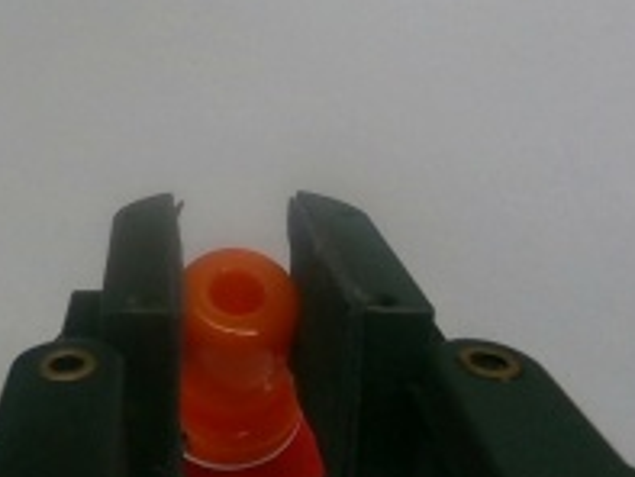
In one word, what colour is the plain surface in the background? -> Grey
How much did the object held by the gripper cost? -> I can't tell its price from the photo.
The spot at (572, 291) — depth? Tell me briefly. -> Looks like 175 millimeters.
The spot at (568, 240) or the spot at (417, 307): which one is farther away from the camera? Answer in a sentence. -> That would be the spot at (568, 240).
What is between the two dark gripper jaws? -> A shiny orange, rounded object
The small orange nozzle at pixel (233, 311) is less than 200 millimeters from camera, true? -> yes
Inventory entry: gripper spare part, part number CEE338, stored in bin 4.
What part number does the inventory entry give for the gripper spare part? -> Part number CEE338
